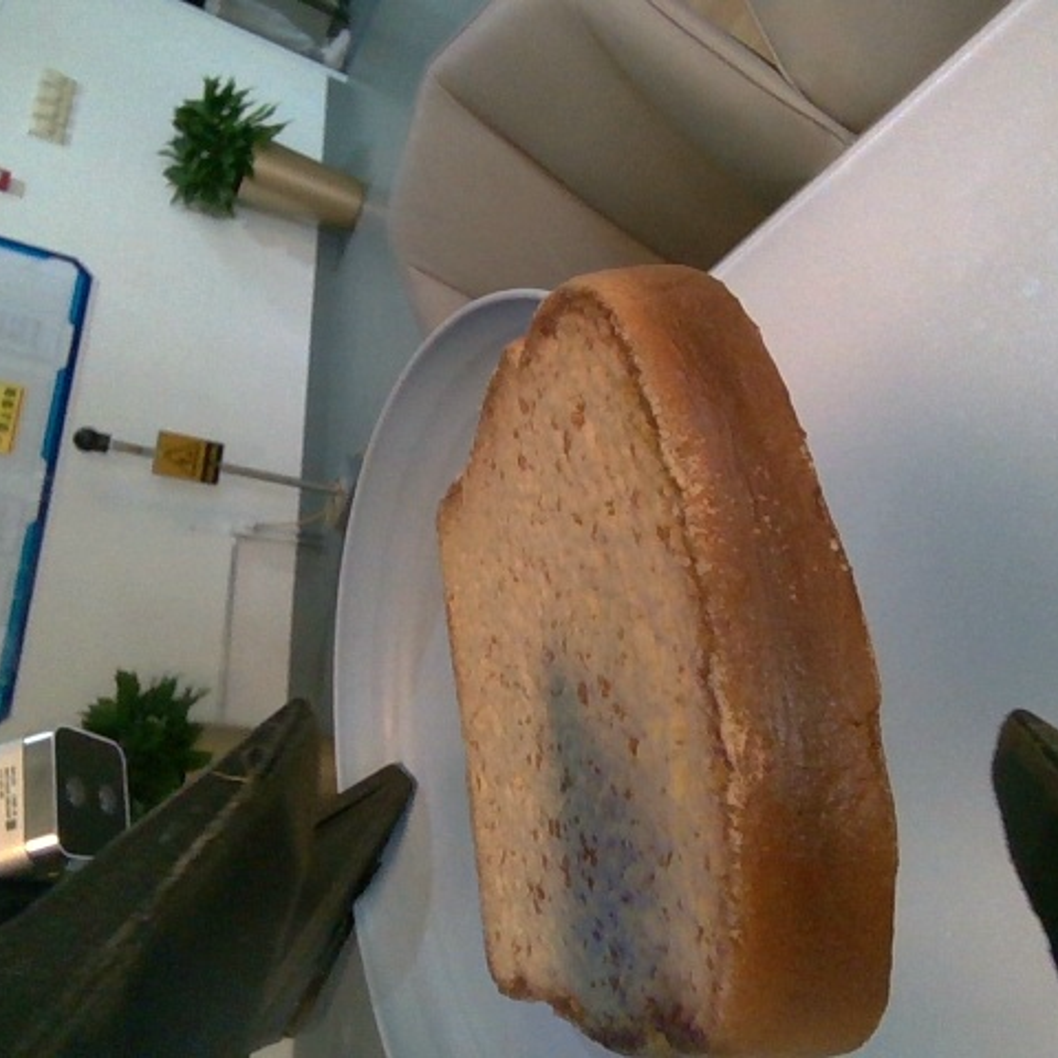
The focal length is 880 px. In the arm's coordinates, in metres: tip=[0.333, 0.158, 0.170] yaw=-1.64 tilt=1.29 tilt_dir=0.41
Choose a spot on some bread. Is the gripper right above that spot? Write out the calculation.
Bread: pixel (684, 832)
Going straight down, the gripper lands at: (660, 737)
Offset right in the picture ~ 0.001 m
Offset up in the picture ~ -0.011 m
Picture right, in the arm's axes = (cos(yaw), sin(yaw)) = (cos(-1.64), sin(-1.64)) = (-0.069, -0.998)
Picture up, in the arm's axes = (-sin(yaw), cos(yaw)) = (0.998, -0.069)
Move = offset right * picture right + offset up * picture up = 0.001 * (-0.069, -0.998) + (-0.011) * (0.998, -0.069) = (-0.011, 0.000) m
New position = tip + move = (0.333, 0.158) + (-0.011, 0.000) = (0.322, 0.158) m
Distance to move = sqrt((-0.011)**2 + 0.000**2) = 0.011 m
Lined up (within 0.02 m)? 0.011 < 0.02, so yes
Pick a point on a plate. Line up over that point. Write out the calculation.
Plate: pixel (439, 1003)
Going straight down, the gripper lands at: (660, 737)
Offset right in the picture ~ -0.183 m
Offset up in the picture ~ -0.028 m
Picture right, in the arm's axes = (cos(yaw), sin(yaw)) = (cos(-1.64), sin(-1.64)) = (-0.069, -0.998)
Picture up, in the arm's axes = (-sin(yaw), cos(yaw)) = (0.998, -0.069)
Move = offset right * picture right + offset up * picture up = -0.183 * (-0.069, -0.998) + (-0.028) * (0.998, -0.069) = (-0.015, 0.185) m
New position = tip + move = (0.333, 0.158) + (-0.015, 0.185) = (0.318, 0.343) m
Distance to move = sqrt((-0.015)**2 + 0.185**2) = 0.186 m
Lined up already (within 0.02 m)? 0.186 >= 0.02, so no
